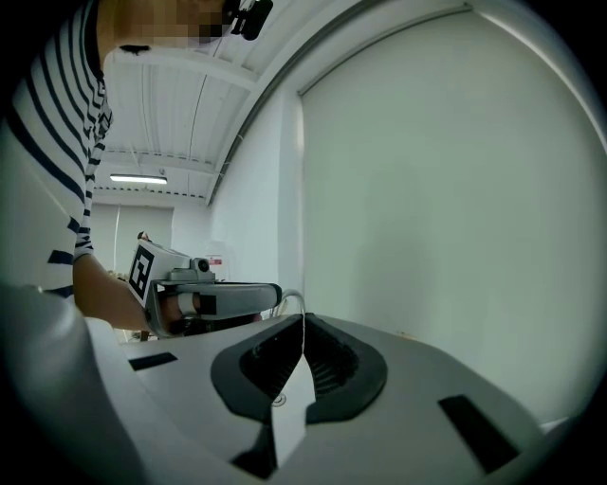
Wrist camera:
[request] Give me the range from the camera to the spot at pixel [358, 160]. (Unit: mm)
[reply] 565 millimeters
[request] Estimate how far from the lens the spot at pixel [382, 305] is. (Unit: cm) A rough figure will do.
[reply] 46 centimeters
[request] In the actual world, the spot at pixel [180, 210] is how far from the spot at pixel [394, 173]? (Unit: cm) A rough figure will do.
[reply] 461 centimeters
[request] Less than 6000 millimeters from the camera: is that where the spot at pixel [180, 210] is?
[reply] yes
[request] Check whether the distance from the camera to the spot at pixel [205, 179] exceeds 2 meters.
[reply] yes
